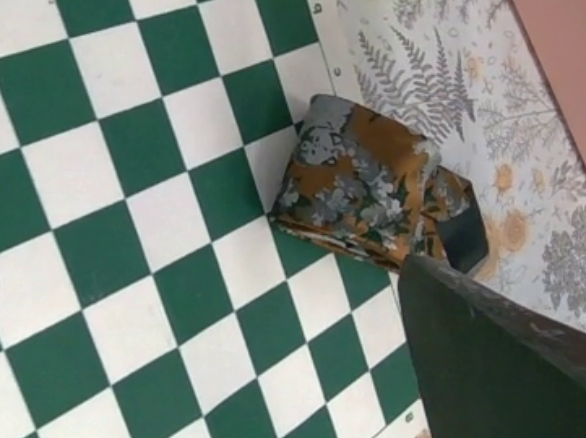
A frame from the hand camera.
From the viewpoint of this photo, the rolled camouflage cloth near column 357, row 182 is 32.8 cm away.
